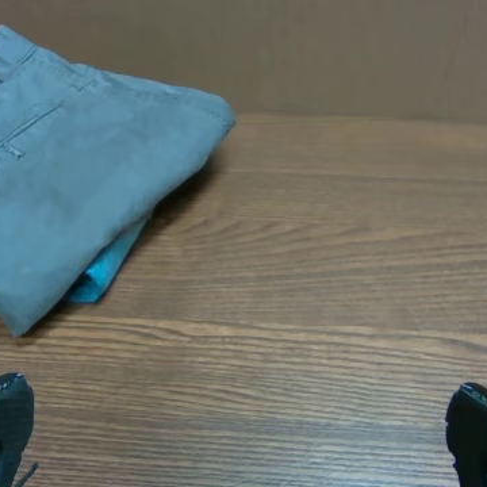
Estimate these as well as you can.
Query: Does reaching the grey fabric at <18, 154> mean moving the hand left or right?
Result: left
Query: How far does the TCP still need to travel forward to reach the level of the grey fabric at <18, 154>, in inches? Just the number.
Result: 10.4
